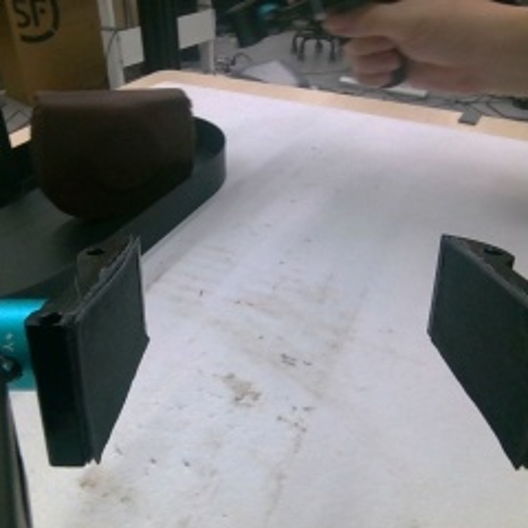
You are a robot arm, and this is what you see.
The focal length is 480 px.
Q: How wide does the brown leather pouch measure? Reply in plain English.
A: I'd put it at 10.8 cm.
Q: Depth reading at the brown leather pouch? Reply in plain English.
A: Estimated at 31.6 cm.
